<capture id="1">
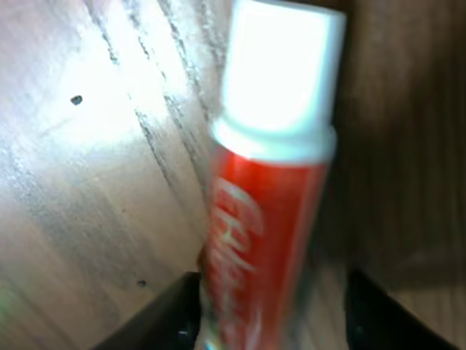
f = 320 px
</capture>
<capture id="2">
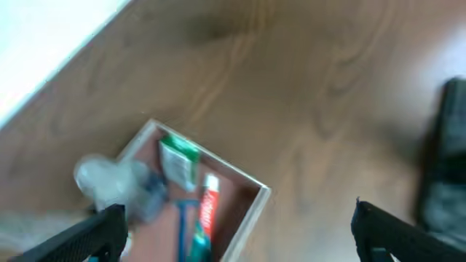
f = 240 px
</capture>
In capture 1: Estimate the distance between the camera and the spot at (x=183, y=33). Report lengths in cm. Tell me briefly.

Somewhere near 6.3 centimeters.

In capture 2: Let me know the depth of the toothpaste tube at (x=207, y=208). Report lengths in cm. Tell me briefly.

Somewhere near 36.4 centimeters.

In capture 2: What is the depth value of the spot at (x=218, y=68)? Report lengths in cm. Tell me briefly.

Approximately 50.1 centimeters.

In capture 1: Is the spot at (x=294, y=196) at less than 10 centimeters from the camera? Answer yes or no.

yes

